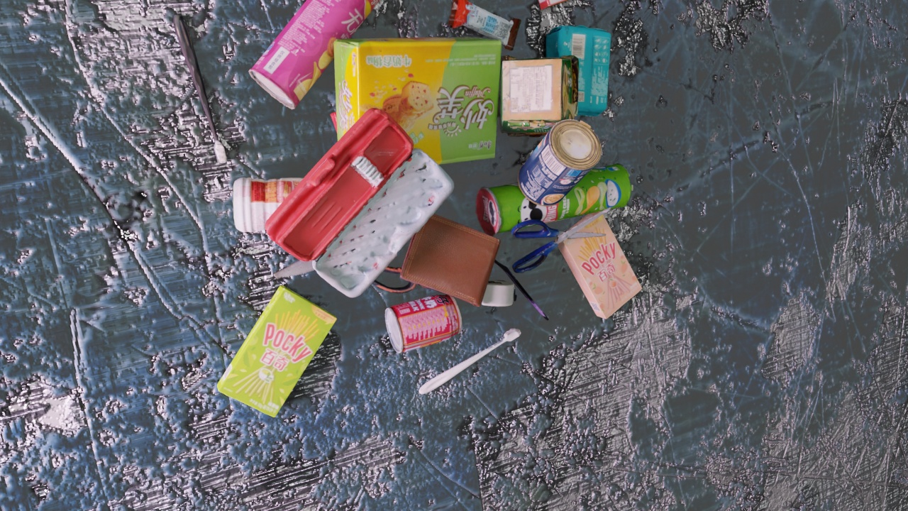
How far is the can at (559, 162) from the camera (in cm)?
87.6
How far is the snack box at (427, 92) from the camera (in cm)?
84.0
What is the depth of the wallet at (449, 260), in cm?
90.5
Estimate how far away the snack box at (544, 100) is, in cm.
88.9
